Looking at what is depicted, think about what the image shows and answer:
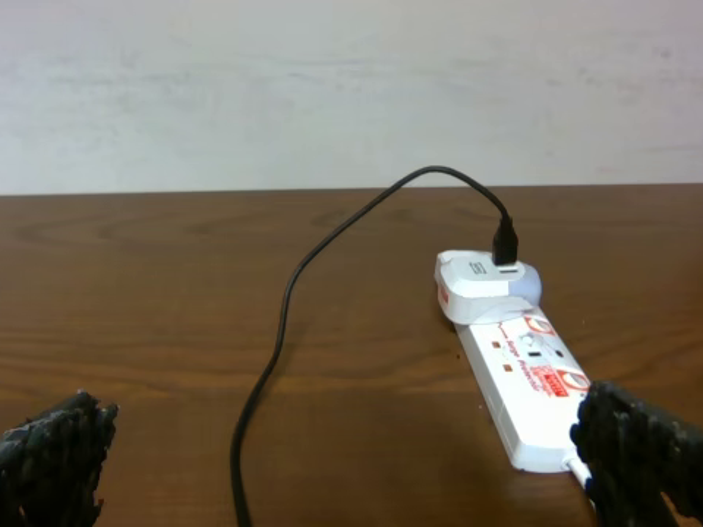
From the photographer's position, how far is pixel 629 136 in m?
0.613

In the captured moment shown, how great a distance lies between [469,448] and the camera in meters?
0.290

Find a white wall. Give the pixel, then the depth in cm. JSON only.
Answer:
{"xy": [305, 88], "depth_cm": 55.5}

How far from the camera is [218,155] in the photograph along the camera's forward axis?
0.590m

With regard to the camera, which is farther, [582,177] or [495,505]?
[582,177]

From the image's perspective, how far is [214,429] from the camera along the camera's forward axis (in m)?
0.297

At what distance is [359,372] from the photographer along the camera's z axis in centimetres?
34.3

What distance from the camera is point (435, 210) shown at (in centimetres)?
57.7

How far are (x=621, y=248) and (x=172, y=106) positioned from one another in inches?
20.62

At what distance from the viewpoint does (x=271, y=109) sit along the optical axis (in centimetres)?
56.5

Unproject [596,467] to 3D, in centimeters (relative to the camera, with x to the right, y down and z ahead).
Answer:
(4.3, 3.6, 8.5)

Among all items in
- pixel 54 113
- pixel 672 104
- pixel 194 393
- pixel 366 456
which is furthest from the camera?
pixel 672 104

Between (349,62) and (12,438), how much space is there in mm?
539

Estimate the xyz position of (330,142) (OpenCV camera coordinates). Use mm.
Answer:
(-27, -151, 592)

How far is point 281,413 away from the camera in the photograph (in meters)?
0.310

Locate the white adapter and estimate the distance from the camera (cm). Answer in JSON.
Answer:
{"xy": [486, 278], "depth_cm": 34.3}

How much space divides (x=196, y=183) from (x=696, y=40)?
2.017 ft

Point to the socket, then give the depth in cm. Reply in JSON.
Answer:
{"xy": [526, 387], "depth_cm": 29.8}

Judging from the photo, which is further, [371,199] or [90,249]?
[371,199]

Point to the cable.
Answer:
(284,312)

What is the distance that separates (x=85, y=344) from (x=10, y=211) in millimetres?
316
